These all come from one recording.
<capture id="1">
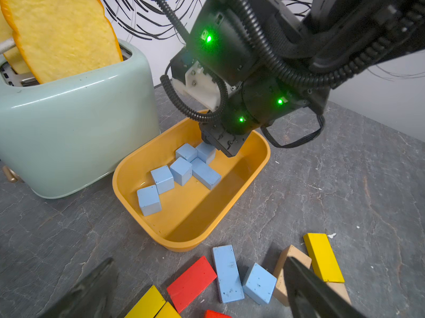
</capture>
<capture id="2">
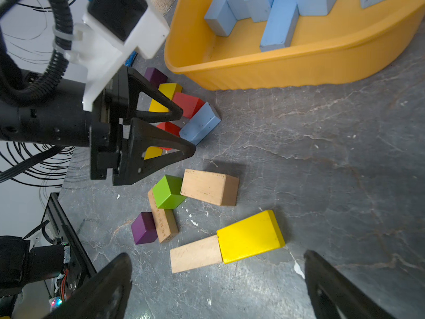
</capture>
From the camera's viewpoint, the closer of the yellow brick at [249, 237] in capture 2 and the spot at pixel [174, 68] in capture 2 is the yellow brick at [249, 237] in capture 2.
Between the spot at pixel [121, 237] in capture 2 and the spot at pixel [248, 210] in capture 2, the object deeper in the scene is the spot at pixel [121, 237] in capture 2.
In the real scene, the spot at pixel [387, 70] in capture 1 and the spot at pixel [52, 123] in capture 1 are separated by 29.4 inches, point to point.
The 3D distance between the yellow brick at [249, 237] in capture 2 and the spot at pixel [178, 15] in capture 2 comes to 10.5 inches.
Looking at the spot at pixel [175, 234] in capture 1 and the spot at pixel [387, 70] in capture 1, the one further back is the spot at pixel [387, 70] in capture 1.
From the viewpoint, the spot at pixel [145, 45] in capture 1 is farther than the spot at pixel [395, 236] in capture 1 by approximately 5.9 inches.
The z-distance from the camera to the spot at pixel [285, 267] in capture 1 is 3.7 inches.
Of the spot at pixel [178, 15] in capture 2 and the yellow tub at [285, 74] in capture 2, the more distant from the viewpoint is the spot at pixel [178, 15] in capture 2.
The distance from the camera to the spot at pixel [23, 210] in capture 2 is 23.4 inches.
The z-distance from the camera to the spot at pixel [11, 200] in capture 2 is 22.5 inches.
